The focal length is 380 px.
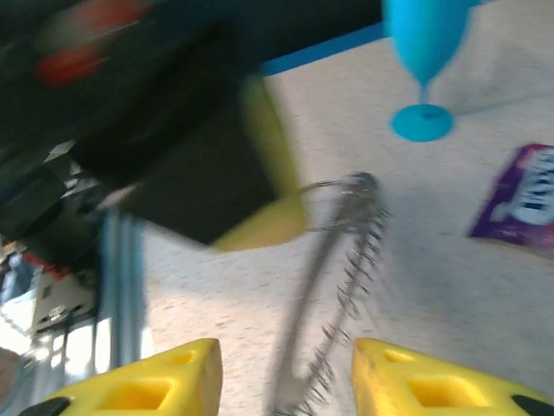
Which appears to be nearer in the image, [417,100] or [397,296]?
[397,296]

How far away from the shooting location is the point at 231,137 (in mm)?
103

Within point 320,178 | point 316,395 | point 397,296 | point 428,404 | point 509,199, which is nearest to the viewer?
point 428,404

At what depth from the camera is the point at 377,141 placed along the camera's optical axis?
46.1 centimetres

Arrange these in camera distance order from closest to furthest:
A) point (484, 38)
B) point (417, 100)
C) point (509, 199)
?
point (509, 199)
point (417, 100)
point (484, 38)

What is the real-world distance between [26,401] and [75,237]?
157 millimetres

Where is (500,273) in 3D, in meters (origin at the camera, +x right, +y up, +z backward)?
(0.190, -0.056, -0.315)

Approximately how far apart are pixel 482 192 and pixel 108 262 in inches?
15.93

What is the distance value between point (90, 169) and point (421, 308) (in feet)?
0.91

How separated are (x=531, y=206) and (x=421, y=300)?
12.9 cm

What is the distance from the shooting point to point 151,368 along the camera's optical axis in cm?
7.4

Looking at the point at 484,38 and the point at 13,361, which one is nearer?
the point at 13,361

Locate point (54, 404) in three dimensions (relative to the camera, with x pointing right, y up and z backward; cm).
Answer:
(-3.7, -3.3, -6.2)

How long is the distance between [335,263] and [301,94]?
0.31m

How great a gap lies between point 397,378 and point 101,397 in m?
0.05

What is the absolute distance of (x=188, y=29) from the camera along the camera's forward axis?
0.09m

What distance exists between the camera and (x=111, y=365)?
1.100ft

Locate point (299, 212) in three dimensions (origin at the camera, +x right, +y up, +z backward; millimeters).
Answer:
(8, -2, -129)

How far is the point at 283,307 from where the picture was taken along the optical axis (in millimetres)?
337

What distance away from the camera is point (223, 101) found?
0.10 meters

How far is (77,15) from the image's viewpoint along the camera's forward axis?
7.4 cm

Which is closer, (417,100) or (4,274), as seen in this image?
(4,274)

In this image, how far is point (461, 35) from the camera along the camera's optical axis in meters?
0.36
